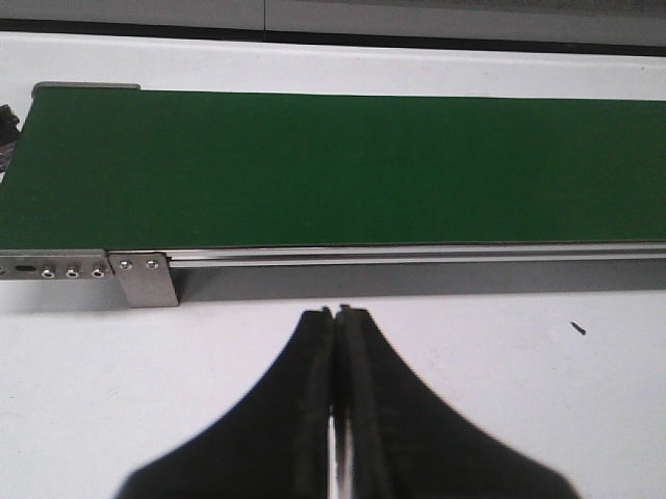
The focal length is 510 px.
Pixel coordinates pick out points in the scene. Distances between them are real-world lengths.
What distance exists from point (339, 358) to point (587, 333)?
1.150 feet

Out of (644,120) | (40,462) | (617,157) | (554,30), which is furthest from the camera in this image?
(554,30)

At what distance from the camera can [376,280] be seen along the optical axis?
1.319 ft

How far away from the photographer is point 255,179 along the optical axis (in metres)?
0.358

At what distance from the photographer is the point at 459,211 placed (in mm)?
358

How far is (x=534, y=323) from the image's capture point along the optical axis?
1.287 feet

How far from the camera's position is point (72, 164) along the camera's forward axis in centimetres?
34.9

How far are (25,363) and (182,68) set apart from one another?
315 mm

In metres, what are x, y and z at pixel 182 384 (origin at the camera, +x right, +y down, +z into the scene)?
(-0.100, 0.104, 0.339)

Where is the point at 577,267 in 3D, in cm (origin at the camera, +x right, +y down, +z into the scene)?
(20.3, 3.4, 42.8)

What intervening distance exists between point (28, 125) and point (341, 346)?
0.355 m

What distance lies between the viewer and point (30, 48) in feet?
1.688

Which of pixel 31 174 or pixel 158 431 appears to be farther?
pixel 31 174

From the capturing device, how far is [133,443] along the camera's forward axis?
31.5cm

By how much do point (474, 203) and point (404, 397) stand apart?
302 millimetres

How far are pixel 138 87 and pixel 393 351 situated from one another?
14.47 inches

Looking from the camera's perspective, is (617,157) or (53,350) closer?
(53,350)

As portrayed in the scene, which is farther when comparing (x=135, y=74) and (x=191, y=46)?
(x=191, y=46)

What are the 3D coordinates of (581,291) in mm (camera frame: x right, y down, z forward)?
(199, 53, 415)

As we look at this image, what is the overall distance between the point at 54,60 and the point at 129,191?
26.0 centimetres

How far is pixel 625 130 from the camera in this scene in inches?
16.76

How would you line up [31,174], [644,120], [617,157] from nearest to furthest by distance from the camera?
[31,174]
[617,157]
[644,120]

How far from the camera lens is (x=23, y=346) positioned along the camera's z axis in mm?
342
